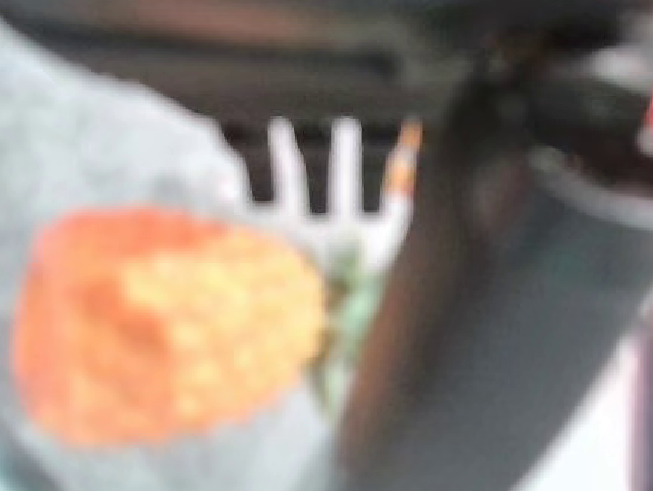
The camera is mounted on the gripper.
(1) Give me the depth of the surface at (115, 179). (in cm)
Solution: 21cm.
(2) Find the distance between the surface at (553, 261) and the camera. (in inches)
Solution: 2in.
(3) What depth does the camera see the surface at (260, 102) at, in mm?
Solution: 73mm.
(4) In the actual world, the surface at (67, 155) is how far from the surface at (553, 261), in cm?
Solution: 21cm.
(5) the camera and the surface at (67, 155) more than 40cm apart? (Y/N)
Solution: N.
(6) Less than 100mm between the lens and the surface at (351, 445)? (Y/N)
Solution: Y.
